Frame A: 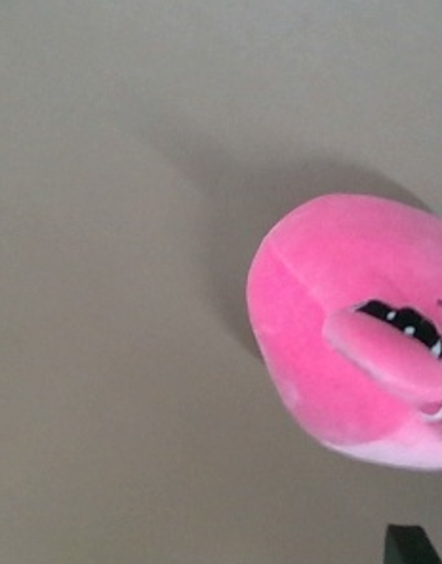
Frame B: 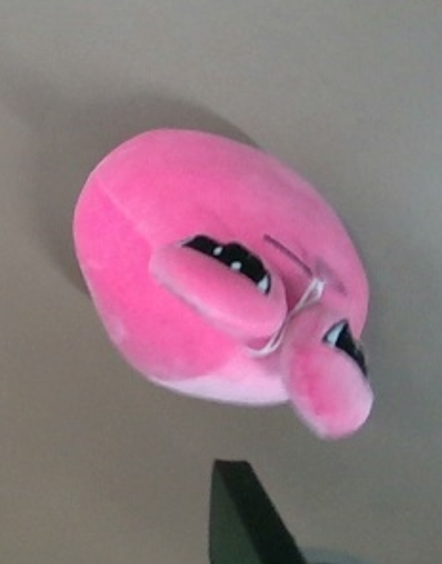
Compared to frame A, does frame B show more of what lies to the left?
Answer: no
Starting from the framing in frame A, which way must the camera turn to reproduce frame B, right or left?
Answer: right
